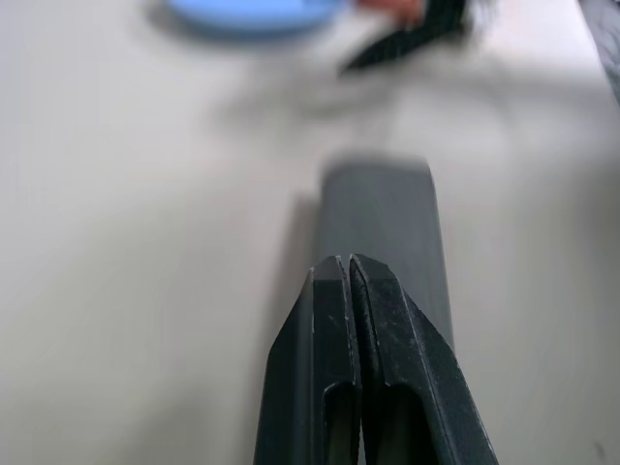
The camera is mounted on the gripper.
### Checking: how far is the surface at (468, 401) from the surface at (491, 69)?
distance from the surface at (468, 401) to the surface at (491, 69) is roughly 321 mm

### Estimate depth: the surface at (342, 105).
The distance from the camera to the surface at (342, 105) comes out to 262 mm.

### What is the depth value of the surface at (591, 54)?
The camera depth at the surface at (591, 54) is 342 mm.

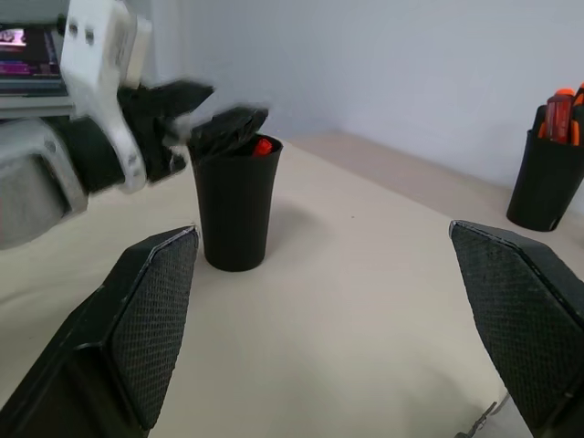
### Checking: how far is the surface at (213, 223) from the surface at (176, 291)?
distance from the surface at (213, 223) to the surface at (176, 291) is roughly 222 mm

### Estimate depth: the surface at (165, 244).
The distance from the camera to the surface at (165, 244) comes out to 82 mm.

### What is the depth value of the surface at (213, 223)?
The camera depth at the surface at (213, 223) is 303 mm.

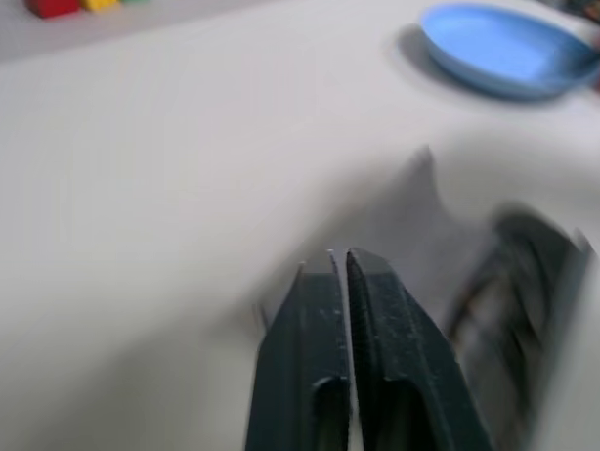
### Checking: how far is the surface at (315, 274) from the surface at (518, 239)?
distance from the surface at (315, 274) to the surface at (518, 239) is roughly 197 mm

### Estimate depth: the surface at (486, 233).
The distance from the camera to the surface at (486, 233) comes out to 233 mm.

### What is the depth value of the surface at (407, 366)?
The camera depth at the surface at (407, 366) is 60 mm.

